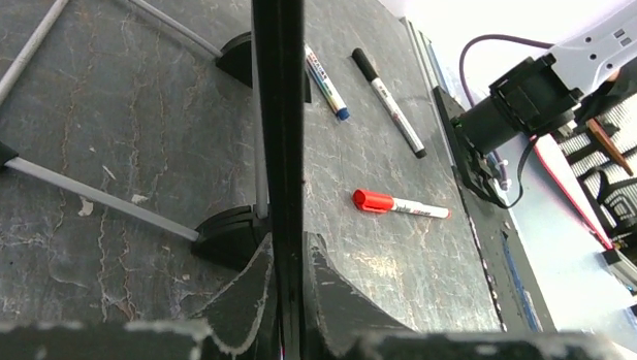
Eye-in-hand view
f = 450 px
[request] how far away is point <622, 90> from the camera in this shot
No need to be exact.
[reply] About 143 centimetres.
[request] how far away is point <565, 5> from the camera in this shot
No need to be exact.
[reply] About 83 centimetres.
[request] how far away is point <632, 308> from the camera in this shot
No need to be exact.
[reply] About 79 centimetres.
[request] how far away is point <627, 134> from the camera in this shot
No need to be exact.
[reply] About 413 centimetres.
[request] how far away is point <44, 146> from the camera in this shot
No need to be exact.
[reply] About 18 centimetres.
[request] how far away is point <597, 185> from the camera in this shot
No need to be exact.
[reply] About 391 centimetres.
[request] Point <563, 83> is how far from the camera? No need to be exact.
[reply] About 50 centimetres.
